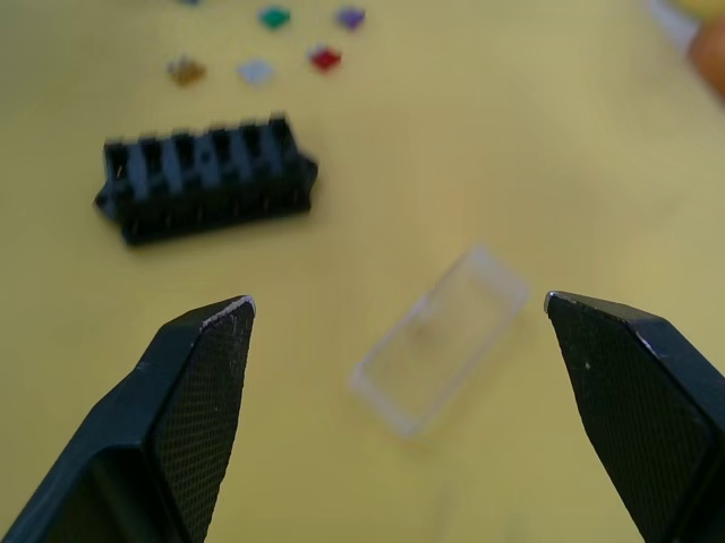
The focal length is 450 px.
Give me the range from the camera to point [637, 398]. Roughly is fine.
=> About 7 cm from the camera.
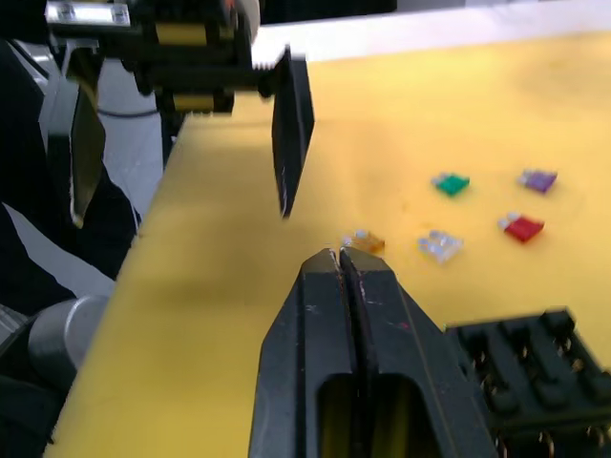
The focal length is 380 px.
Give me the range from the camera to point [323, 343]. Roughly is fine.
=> About 6 cm from the camera.
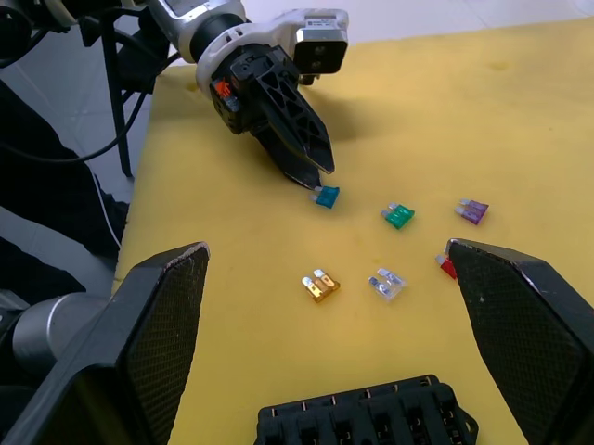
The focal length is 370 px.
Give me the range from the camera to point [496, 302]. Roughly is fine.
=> About 8 cm from the camera.
